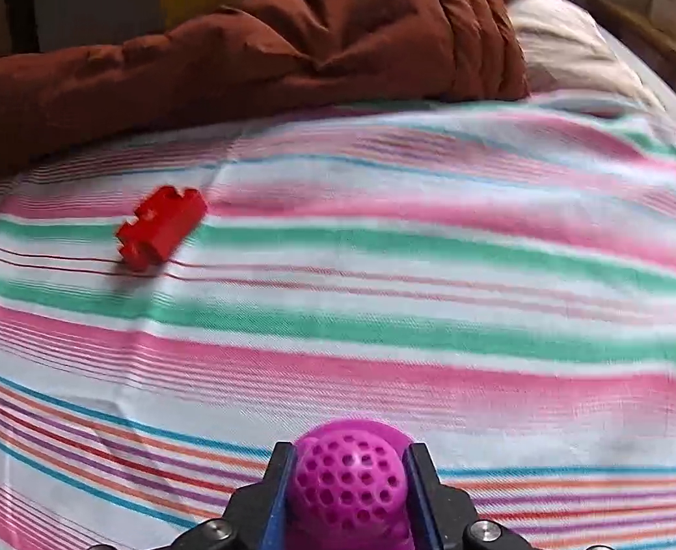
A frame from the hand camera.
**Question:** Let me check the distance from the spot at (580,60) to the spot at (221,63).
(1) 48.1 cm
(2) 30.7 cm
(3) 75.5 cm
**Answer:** (2) 30.7 cm

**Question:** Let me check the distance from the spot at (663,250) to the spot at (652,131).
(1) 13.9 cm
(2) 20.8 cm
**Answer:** (1) 13.9 cm

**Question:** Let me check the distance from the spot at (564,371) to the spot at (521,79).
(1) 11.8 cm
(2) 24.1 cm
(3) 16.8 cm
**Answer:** (2) 24.1 cm

